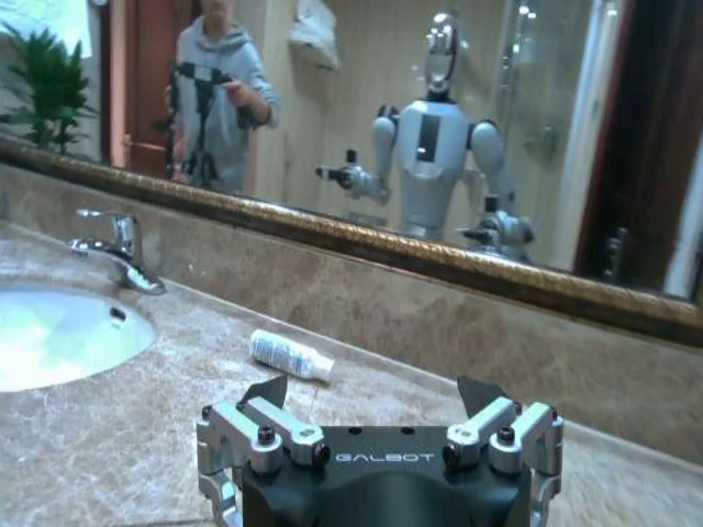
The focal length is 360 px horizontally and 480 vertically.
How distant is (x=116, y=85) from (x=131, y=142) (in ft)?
0.71

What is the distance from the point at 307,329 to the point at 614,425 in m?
0.54

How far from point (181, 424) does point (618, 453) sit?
60.2 cm

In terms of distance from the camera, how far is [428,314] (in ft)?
2.08

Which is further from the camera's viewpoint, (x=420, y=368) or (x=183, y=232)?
(x=183, y=232)

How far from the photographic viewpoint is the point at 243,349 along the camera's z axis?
2.006ft

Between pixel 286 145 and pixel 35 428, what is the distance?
1.96 m

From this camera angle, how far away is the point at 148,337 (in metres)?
0.59

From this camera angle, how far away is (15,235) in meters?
0.80

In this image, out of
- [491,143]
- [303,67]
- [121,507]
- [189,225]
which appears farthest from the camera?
[303,67]

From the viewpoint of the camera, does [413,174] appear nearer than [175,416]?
No

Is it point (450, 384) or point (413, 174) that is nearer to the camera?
point (450, 384)

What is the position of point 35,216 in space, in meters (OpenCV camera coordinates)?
(-0.743, -0.095, 0.827)

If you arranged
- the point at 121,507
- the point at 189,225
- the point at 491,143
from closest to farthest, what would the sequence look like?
the point at 121,507, the point at 189,225, the point at 491,143

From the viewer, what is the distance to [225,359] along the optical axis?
1.883 ft

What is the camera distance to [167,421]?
429 mm

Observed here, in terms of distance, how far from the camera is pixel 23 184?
2.765 feet

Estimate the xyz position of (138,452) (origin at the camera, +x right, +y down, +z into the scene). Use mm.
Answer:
(-232, 147, 382)

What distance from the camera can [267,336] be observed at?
57.3 cm

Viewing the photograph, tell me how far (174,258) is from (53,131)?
810 millimetres

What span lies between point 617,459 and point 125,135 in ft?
7.26

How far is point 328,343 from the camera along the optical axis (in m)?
0.69

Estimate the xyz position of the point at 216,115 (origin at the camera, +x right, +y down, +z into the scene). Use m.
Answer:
(-0.600, -0.508, 1.553)
